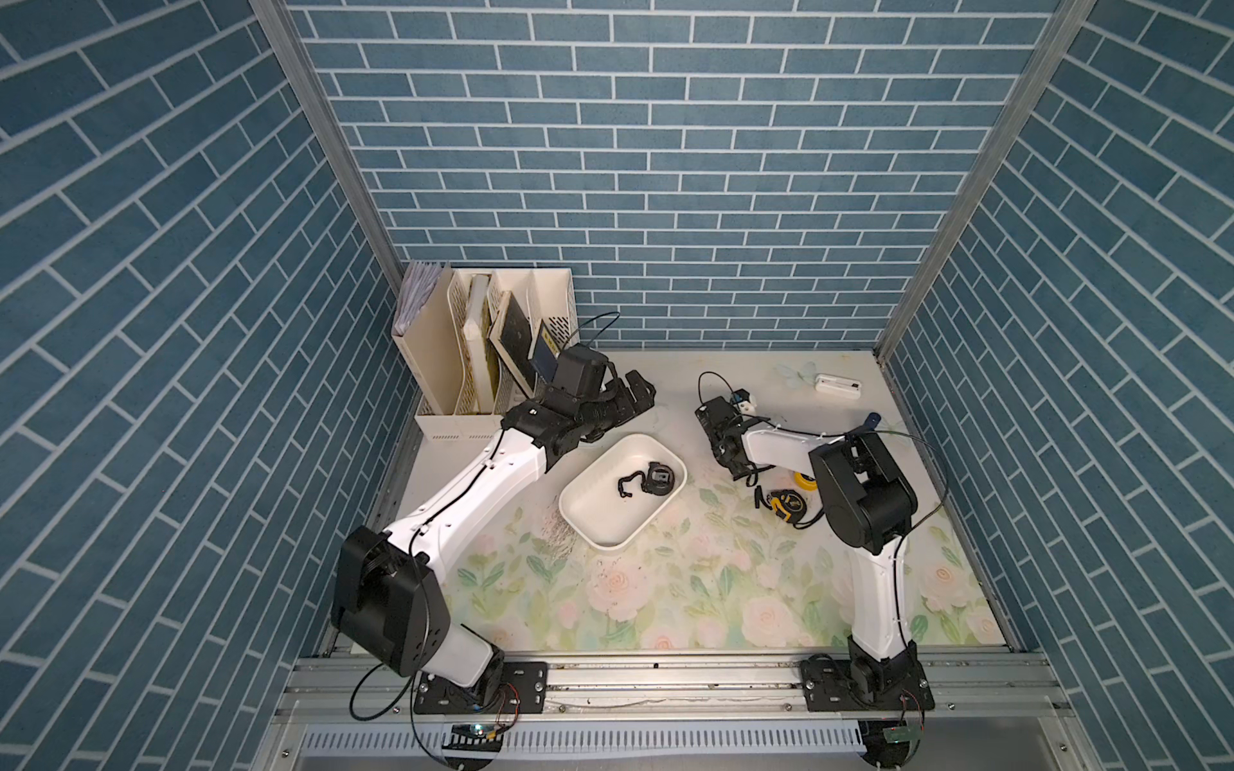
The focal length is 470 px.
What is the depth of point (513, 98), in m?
0.813
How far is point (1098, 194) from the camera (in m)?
0.687
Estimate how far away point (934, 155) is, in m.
0.893
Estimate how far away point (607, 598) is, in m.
0.848
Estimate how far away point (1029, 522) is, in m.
0.813
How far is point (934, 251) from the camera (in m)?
1.028
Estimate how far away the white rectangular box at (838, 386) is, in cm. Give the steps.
True size ≈ 12.1 cm
Opposite edges: (813, 383), (863, 390)
Apparent size = √((863 - 813)² + (390 - 383)²) = 50 px
Distance = focal length × true size / apparent size = 470 × 12.1 / 50 = 113.7 cm
